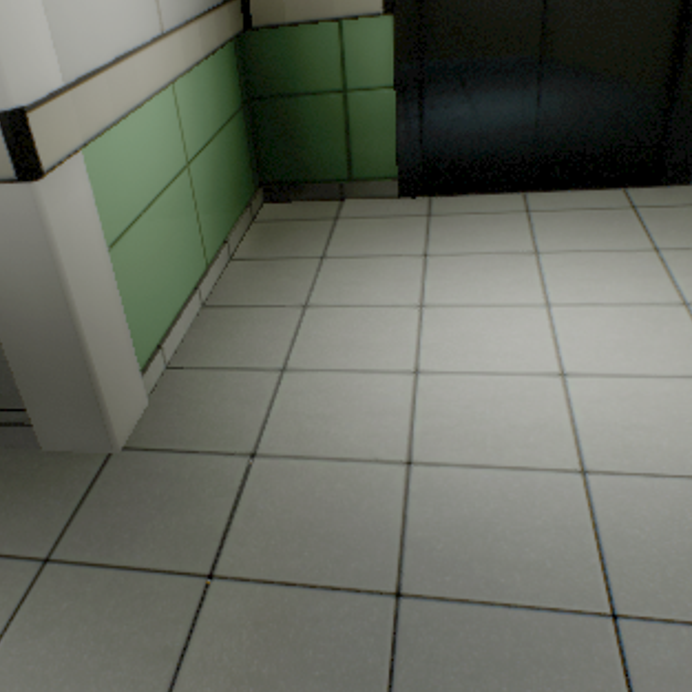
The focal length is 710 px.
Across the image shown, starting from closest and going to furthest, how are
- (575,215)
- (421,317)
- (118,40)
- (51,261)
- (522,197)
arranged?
(51,261) < (118,40) < (421,317) < (575,215) < (522,197)

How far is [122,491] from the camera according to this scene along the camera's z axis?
2180 millimetres

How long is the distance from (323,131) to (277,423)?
2.17 metres

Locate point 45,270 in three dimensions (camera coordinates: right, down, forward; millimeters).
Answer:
(-885, -219, 1976)

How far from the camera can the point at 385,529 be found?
200cm

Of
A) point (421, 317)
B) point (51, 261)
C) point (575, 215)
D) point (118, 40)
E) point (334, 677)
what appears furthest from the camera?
point (575, 215)

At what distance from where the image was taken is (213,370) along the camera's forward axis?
2.75 metres

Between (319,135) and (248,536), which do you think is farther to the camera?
(319,135)

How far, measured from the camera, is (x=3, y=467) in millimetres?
2308

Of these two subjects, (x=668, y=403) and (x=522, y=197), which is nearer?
(x=668, y=403)

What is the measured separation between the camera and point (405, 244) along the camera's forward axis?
3616 mm

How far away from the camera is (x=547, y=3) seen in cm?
369

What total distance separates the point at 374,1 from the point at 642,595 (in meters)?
3.00

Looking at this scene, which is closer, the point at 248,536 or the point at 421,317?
the point at 248,536

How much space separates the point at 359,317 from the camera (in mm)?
3025

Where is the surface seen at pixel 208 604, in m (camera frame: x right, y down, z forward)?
(-0.37, 0.68, 1.80)

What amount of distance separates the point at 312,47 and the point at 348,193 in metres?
0.82

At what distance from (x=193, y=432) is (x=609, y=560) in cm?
133

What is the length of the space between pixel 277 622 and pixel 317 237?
238 cm

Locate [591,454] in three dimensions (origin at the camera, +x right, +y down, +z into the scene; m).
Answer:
(0.72, 0.33, 2.23)

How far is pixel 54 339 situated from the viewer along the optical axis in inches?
83.0

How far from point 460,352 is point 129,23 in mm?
1706

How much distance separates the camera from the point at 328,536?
78.4 inches
